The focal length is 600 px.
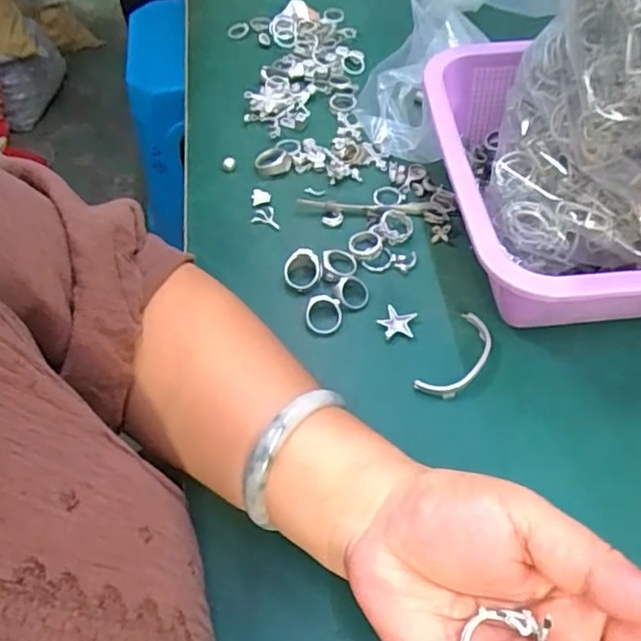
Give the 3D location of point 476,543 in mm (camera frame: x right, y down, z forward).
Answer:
(53, 76, 205)

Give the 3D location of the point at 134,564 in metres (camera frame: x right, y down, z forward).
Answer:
(-0.064, 0.083, 0.206)

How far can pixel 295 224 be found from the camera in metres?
0.430

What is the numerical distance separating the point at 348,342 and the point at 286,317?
0.044 metres

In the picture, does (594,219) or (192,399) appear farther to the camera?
(594,219)

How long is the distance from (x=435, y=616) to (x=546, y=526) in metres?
0.052

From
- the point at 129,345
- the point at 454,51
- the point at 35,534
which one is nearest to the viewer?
the point at 35,534

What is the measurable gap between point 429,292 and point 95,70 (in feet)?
5.473

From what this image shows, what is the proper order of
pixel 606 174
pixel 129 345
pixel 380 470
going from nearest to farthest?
pixel 380 470 → pixel 129 345 → pixel 606 174

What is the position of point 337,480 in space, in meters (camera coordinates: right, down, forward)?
(0.007, 0.065, 0.245)

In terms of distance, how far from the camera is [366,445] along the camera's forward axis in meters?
0.254

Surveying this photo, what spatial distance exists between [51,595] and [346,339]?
0.769 ft

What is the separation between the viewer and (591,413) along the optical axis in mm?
354

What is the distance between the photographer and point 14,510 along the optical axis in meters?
0.178

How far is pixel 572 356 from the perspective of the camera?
37.2 centimetres

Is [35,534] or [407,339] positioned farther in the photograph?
[407,339]

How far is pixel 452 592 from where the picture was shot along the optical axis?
0.714ft

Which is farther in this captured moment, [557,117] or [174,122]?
[174,122]

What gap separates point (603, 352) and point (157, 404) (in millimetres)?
268

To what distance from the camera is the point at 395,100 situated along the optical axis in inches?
19.05

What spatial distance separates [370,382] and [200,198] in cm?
19.5

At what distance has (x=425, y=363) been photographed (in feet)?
1.201

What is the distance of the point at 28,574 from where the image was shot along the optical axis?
6.85 inches
